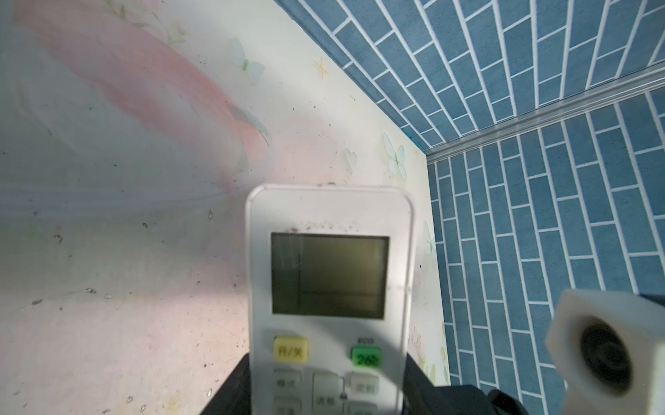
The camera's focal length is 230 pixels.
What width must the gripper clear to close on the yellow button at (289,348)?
1.2 cm

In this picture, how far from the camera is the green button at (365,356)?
8.0 cm

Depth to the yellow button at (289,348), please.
8.0 cm

